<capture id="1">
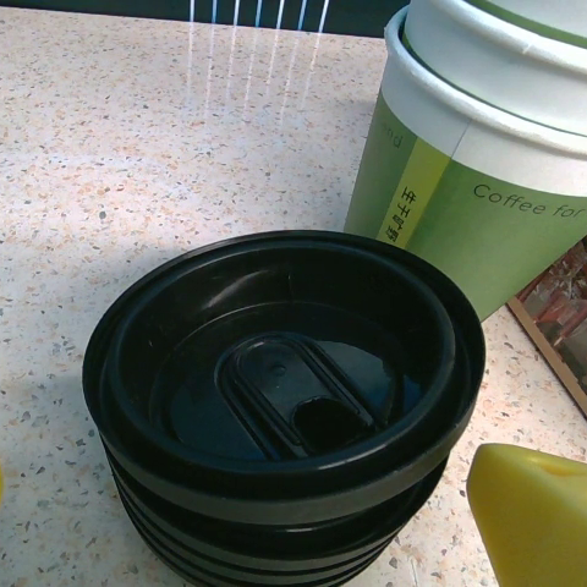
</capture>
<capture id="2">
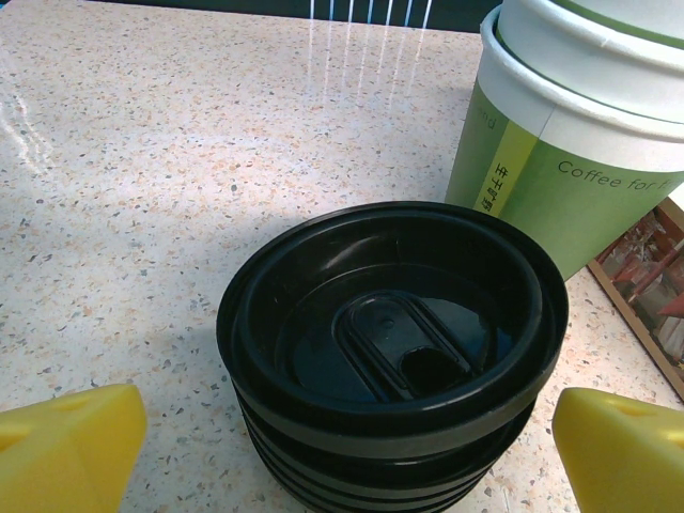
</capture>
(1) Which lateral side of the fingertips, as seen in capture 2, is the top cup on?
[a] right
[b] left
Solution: [a]
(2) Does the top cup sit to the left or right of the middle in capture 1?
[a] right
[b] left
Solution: [a]
